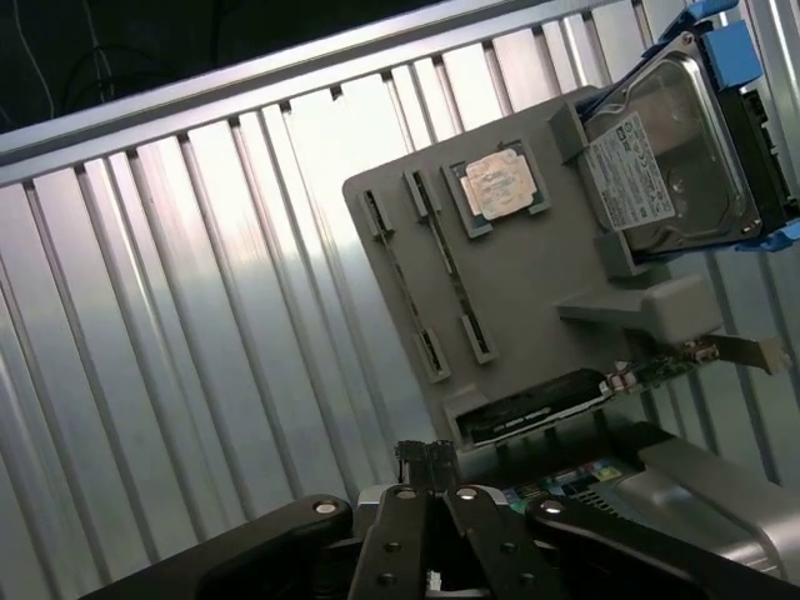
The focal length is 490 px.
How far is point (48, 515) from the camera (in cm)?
36.6
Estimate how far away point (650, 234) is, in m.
0.300
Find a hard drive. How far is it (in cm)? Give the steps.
Pixel: (665, 168)
Opposite edges: (641, 67), (708, 246)
Apparent size = √((708 - 641)² + (246 - 67)²) = 191 px
Physical size ≈ 10.1 cm
Distance = focal length × physical size / apparent size = 490 × 10.1 / 191 = 25.9 cm
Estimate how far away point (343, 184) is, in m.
0.367
